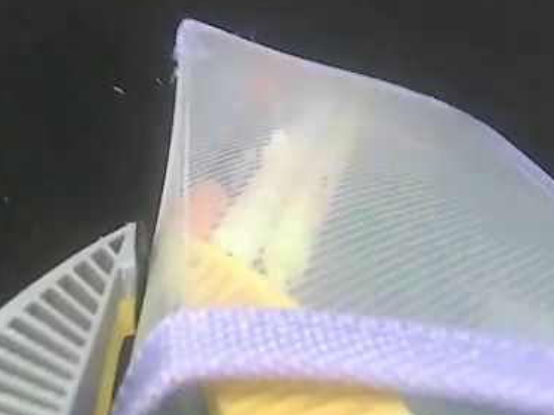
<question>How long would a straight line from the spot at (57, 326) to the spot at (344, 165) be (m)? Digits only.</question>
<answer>0.154</answer>
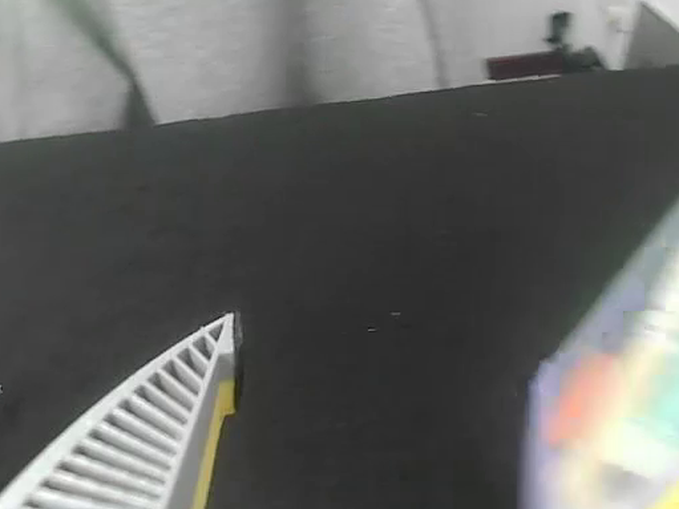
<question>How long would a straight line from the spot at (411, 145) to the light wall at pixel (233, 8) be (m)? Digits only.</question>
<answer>0.191</answer>
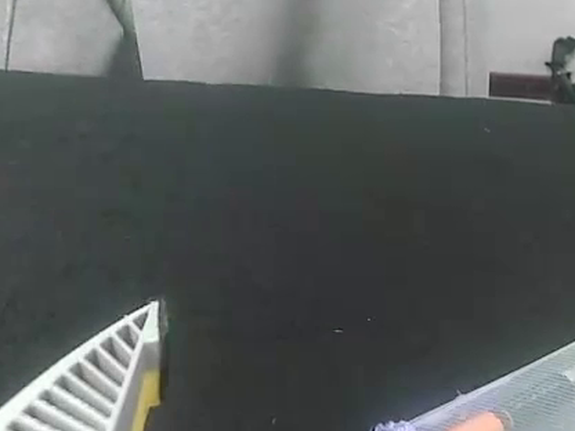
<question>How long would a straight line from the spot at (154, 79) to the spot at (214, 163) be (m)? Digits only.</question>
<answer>0.157</answer>
